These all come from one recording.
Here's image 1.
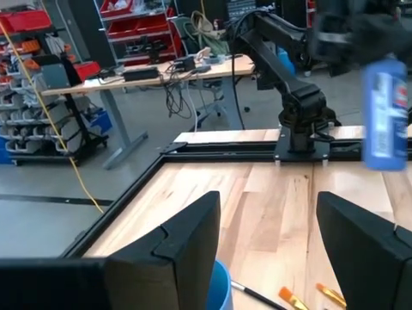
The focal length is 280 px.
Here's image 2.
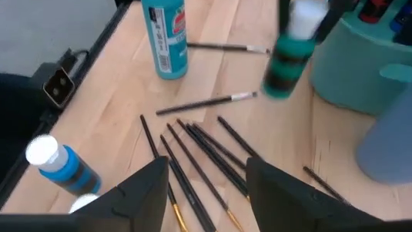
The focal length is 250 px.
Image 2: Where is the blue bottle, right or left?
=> Left.
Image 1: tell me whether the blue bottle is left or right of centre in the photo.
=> Right.
